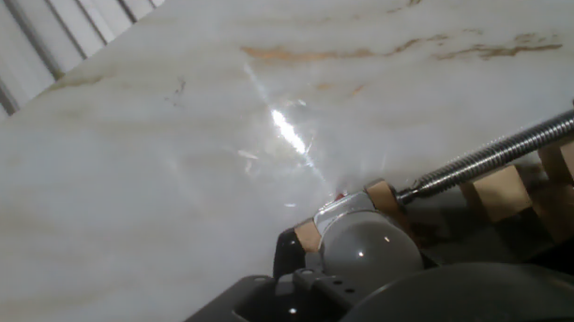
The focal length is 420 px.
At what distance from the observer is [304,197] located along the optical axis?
1.023 ft

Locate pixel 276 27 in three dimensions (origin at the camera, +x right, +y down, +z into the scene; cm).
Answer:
(-0.8, -9.9, 31.5)

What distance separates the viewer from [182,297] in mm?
316

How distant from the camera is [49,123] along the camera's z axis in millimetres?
326

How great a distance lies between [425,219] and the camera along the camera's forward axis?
0.305m

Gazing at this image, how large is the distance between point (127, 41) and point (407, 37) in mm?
208

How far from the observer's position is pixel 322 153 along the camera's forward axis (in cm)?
31.1

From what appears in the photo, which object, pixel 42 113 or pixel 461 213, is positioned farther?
pixel 42 113

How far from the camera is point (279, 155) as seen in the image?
12.34 inches

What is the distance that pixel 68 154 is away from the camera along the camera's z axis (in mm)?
324

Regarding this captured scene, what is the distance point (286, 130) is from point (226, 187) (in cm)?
6.2

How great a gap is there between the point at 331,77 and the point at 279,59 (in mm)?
41

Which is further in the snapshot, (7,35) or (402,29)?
(7,35)

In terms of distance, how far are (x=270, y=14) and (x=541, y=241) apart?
25.4 cm

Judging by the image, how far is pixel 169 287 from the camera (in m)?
0.317

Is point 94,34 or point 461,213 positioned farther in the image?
point 94,34

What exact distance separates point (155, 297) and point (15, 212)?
0.124 meters

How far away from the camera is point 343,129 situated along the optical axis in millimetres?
310

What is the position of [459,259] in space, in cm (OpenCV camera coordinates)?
(12.4, 7.1, 30.4)

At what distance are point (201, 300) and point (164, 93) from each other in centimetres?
15.7

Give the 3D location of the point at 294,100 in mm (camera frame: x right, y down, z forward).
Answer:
(5, -45, 313)
